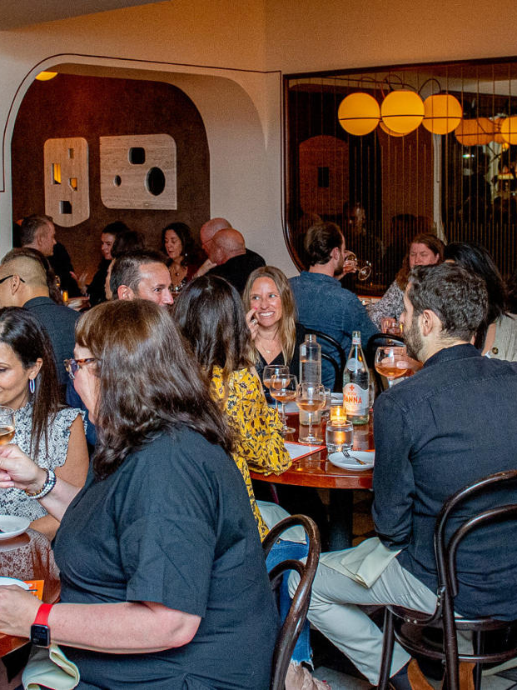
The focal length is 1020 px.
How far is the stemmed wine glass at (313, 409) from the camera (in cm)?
380.3
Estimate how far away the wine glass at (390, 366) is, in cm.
383.6
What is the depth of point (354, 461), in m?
3.592
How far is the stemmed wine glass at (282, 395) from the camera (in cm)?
401.6
